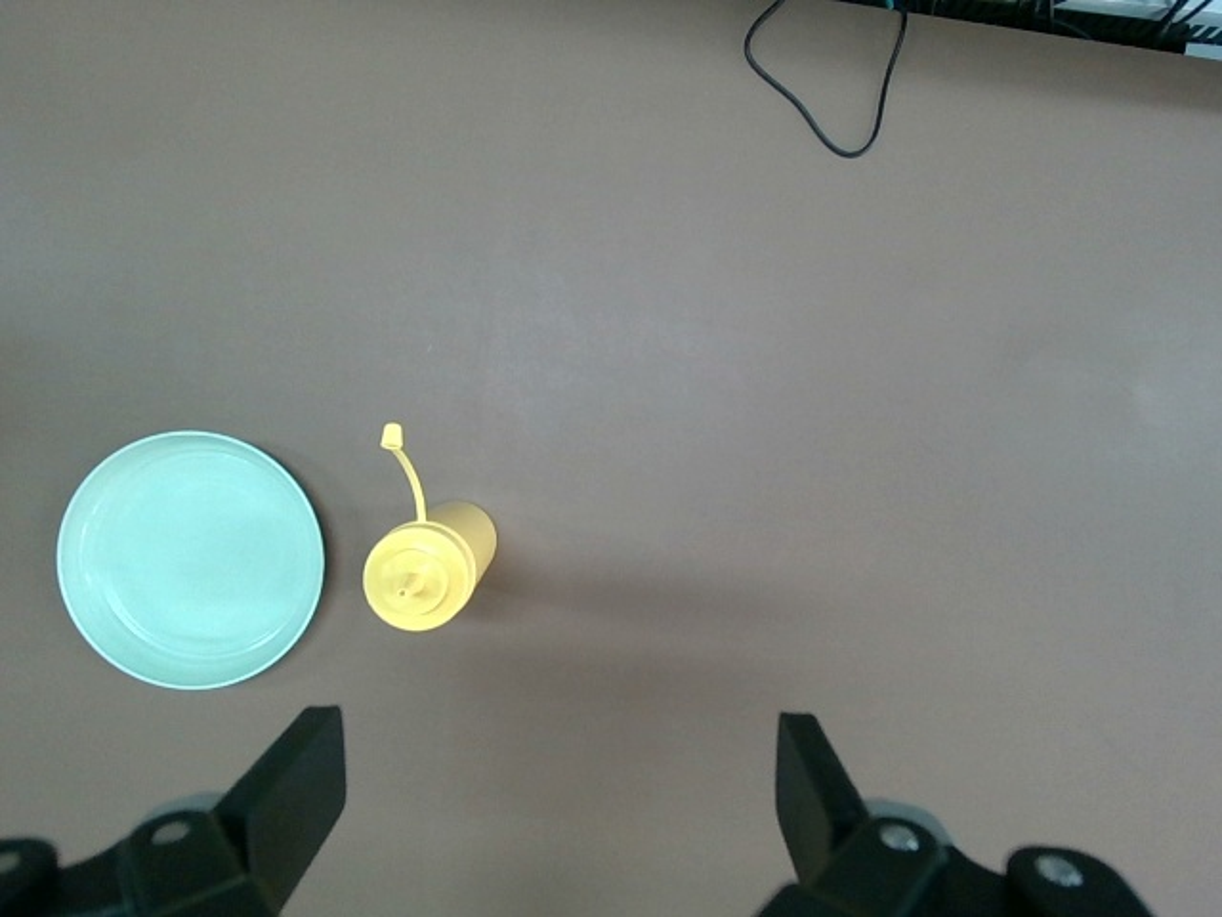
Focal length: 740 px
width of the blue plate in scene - 19.8 centimeters.
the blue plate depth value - 57.5 centimeters.
